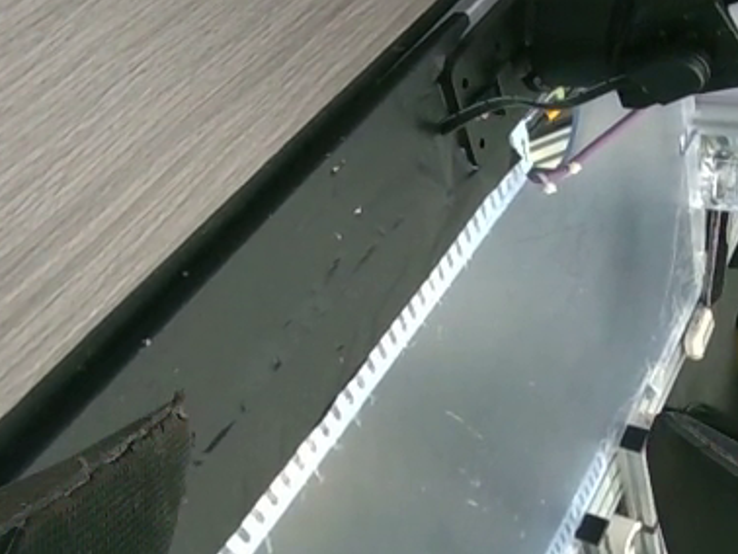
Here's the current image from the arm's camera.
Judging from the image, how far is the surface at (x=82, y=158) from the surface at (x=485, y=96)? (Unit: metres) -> roughly 0.247m
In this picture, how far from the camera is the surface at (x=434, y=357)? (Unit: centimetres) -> roughly 46.9cm
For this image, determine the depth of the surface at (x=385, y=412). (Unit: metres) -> roughly 0.439m
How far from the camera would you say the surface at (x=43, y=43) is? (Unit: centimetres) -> roughly 25.7cm
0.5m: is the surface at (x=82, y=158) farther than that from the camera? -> no
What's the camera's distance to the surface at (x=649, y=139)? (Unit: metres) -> roughly 0.702m
